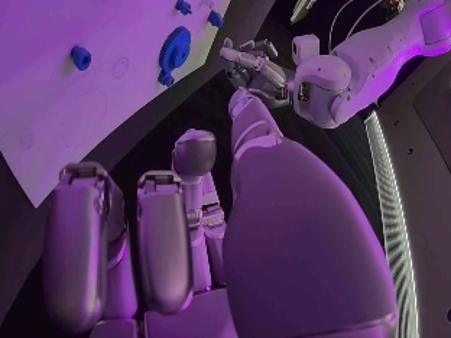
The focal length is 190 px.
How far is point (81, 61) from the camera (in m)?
0.107
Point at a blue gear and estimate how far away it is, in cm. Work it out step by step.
Position in the image: (175, 51)
Edges: (159, 81), (186, 28)
Span in the image = sqrt((186 - 159)^2 + (81 - 28)^2) = 59 px
Real span ≈ 7.8 cm
Distance from the camera = focal length * real span / span in the image = 190 * 7.8 / 59 = 25.1 cm
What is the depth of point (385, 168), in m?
2.176
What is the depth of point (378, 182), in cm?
219.1
